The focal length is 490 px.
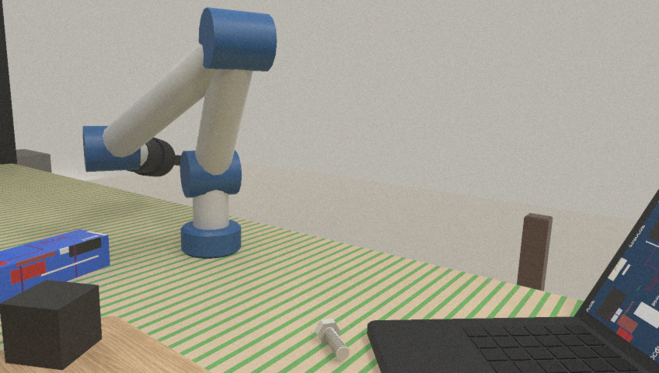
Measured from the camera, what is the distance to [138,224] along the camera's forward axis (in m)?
0.769

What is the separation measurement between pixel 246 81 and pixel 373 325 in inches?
11.39

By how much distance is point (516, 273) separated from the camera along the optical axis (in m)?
2.653

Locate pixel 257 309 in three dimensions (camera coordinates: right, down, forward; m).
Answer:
(-0.072, 0.123, 0.486)

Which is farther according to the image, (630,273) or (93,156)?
(93,156)

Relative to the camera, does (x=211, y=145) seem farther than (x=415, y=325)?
Yes

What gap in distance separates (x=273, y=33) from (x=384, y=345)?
0.323 meters

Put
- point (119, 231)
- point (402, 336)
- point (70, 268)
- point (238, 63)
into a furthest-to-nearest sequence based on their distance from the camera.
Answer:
point (119, 231)
point (70, 268)
point (238, 63)
point (402, 336)

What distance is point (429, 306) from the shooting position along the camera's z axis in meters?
0.505

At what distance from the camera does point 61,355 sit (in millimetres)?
366

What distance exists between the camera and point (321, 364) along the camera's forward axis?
392 millimetres

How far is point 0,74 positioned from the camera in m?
1.264

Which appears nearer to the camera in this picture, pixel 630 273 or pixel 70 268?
pixel 630 273

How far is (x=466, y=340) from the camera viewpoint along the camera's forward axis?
0.408m

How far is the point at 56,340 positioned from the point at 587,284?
270.1 centimetres

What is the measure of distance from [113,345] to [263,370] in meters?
0.131

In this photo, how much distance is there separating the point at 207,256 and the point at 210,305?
13.7 centimetres

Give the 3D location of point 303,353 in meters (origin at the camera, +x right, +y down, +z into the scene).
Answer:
(-0.022, 0.140, 0.408)

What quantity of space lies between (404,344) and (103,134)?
1.519 feet

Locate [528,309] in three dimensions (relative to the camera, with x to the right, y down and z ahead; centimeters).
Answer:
(20.7, 12.8, 50.5)

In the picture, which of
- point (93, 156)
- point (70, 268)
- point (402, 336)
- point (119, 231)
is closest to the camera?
point (402, 336)

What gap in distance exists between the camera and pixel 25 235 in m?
0.697

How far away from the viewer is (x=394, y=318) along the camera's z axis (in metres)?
0.476
